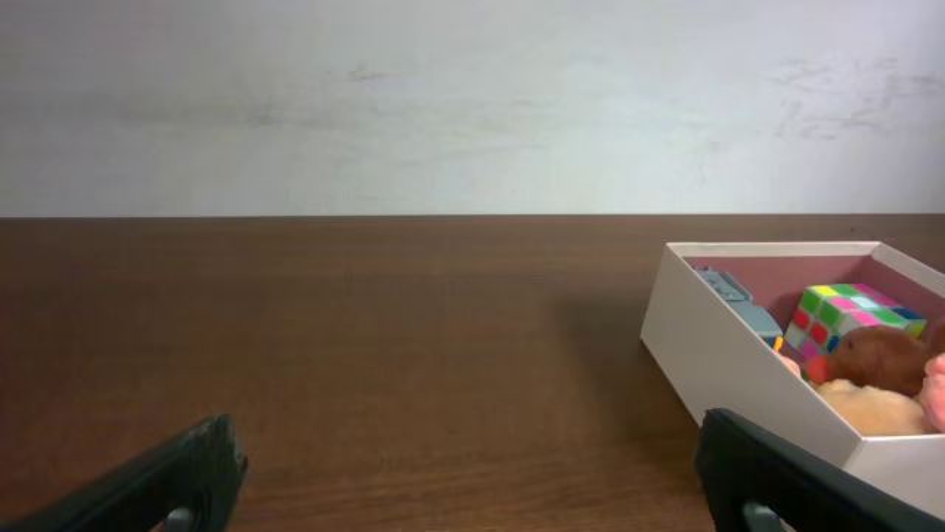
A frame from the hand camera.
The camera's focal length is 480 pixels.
Q1. Where does the puzzle cube sit, left or right, with respect to the gripper?
A1. right

Q2. would 50 cm of forward travel leave the gripper short of the puzzle cube
Reply YES or NO.
A2. NO

